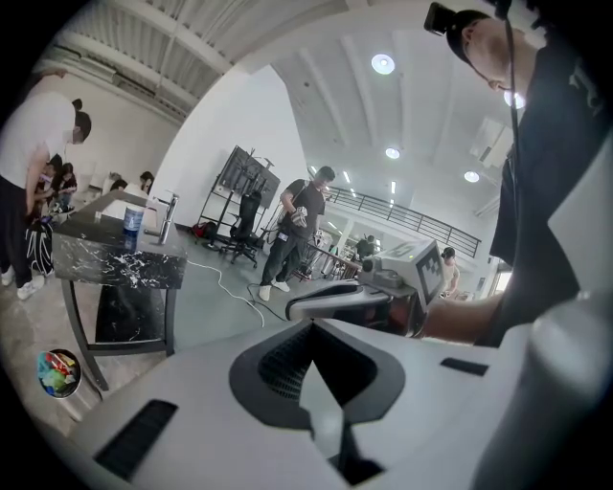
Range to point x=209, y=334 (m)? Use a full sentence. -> Point x=209, y=334 is at a depth of 0.761 m.
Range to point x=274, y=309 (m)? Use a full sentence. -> Point x=274, y=309 is at a depth of 1.447 m.
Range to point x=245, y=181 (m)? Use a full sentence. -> Point x=245, y=181 is at a depth of 2.287 m.
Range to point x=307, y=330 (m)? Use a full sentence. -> Point x=307, y=330 is at a depth of 0.097 m.
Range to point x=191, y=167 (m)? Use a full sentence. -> Point x=191, y=167 is at a depth of 1.701 m.
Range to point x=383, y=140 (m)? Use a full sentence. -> Point x=383, y=140 is at a depth of 4.880 m.
